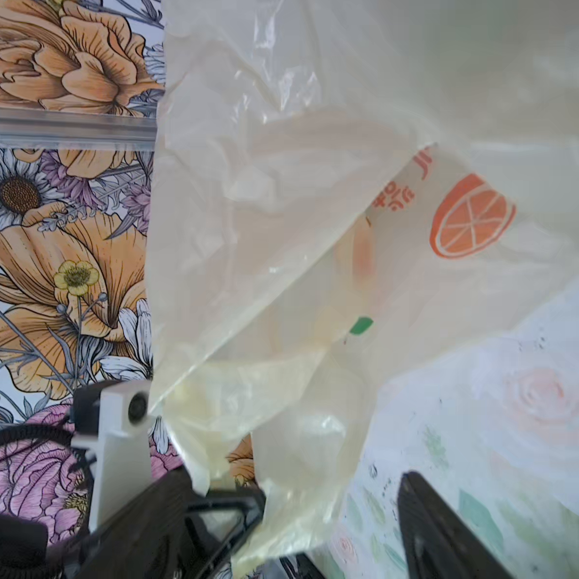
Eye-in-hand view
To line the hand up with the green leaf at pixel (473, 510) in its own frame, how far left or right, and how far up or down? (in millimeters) Go 158 millimeters right and 184 millimeters down.
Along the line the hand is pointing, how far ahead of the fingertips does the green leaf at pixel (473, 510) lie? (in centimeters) Roughly 11.2 centimeters ahead of the tips.
